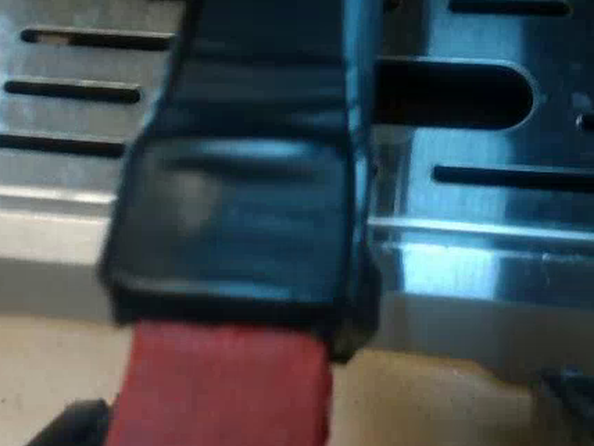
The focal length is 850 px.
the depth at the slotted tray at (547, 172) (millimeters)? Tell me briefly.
The estimated depth of the slotted tray at (547, 172) from the camera is 197 mm.

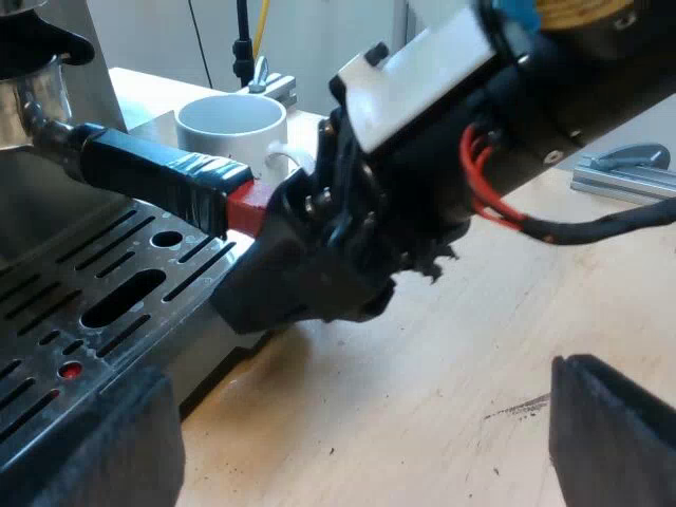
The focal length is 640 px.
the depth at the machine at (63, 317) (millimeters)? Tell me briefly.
The estimated depth of the machine at (63, 317) from the camera is 341 mm.

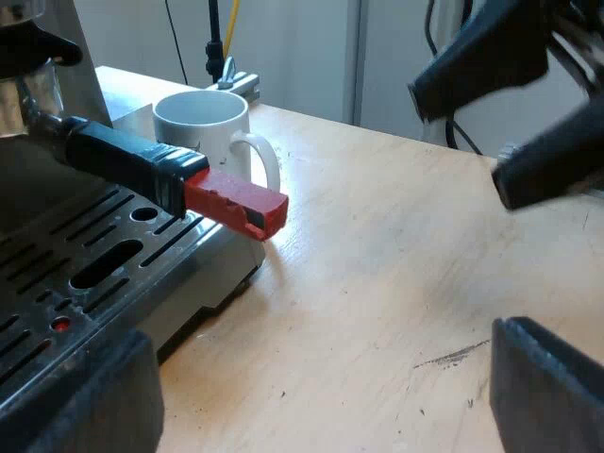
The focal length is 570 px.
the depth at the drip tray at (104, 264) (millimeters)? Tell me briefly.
The estimated depth of the drip tray at (104, 264) from the camera is 379 mm.

